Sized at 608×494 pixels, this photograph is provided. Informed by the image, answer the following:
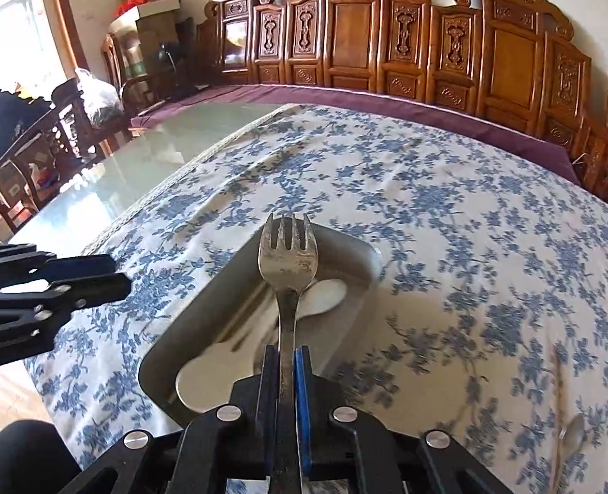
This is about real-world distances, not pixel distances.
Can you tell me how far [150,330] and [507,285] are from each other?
39.5 centimetres

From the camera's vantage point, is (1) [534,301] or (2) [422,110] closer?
(1) [534,301]

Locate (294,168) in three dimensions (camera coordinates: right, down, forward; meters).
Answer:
(-0.014, -0.129, 0.479)

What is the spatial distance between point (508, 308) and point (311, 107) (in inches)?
25.17

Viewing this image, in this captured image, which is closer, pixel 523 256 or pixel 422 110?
pixel 523 256

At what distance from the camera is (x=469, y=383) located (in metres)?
0.211

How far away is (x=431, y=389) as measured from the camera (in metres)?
0.213

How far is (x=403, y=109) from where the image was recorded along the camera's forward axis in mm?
998

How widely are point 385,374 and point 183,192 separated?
0.407m

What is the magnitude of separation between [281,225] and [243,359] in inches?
4.87

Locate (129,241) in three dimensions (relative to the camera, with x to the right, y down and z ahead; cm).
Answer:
(-25.7, -1.4, 38.8)

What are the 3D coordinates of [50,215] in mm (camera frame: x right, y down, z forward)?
(-588, -96, 511)

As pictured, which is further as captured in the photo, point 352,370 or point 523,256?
point 523,256

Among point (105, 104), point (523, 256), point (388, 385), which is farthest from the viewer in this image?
point (105, 104)

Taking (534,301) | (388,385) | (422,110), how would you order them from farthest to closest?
(422,110)
(534,301)
(388,385)

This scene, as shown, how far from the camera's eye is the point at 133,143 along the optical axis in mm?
722

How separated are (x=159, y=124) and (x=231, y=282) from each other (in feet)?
2.580

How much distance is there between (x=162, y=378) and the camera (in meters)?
0.209

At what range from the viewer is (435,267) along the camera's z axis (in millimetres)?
308

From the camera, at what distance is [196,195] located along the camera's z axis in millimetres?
453

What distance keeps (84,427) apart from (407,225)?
17.04 inches

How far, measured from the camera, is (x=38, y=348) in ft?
0.294

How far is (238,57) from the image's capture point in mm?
1469
